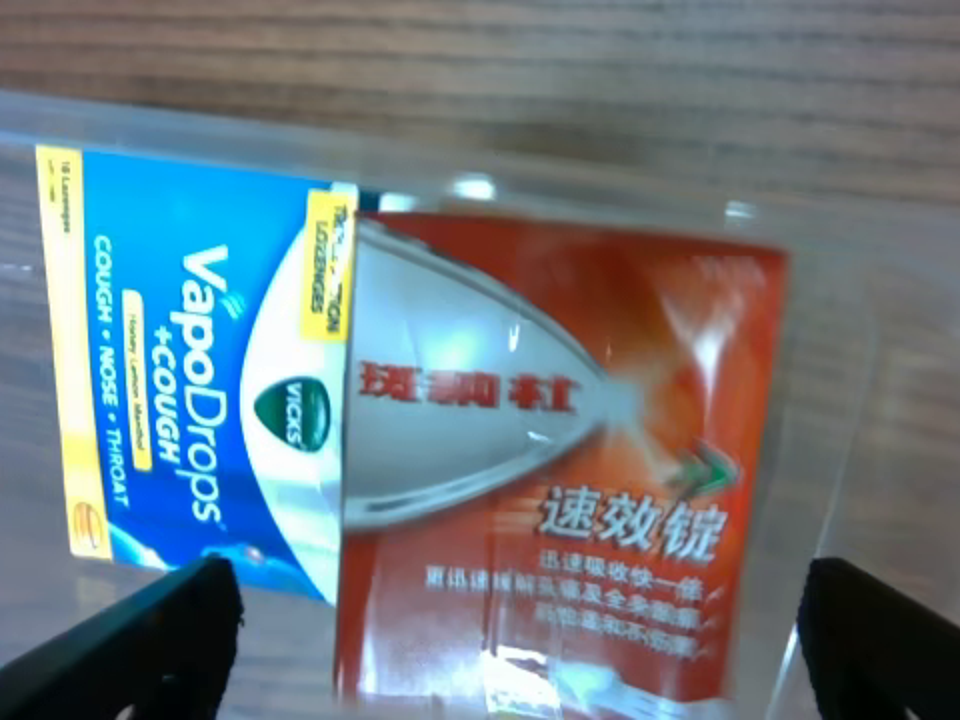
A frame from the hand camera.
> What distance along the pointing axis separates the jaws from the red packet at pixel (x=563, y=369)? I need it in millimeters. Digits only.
23
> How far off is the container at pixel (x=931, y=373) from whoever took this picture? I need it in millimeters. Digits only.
172
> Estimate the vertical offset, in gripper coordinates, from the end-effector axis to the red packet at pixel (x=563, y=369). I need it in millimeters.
26 up
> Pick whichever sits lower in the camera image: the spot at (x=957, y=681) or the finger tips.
the spot at (x=957, y=681)
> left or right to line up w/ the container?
right
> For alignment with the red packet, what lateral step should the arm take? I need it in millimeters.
9 to the right
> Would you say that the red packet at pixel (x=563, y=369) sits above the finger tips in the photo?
yes
